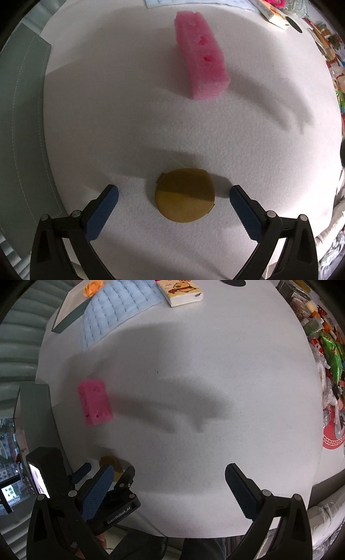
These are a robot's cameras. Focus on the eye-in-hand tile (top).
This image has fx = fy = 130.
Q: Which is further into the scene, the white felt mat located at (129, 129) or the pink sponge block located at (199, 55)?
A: the white felt mat
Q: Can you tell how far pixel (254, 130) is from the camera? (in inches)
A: Maybe 4.6 in.
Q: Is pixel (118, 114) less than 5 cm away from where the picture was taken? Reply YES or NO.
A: NO
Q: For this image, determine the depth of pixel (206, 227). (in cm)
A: Approximately 11.9 cm.
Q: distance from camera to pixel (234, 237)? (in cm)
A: 12.0 cm or so.
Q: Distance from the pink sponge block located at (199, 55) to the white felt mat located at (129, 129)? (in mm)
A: Straight line: 85 mm.
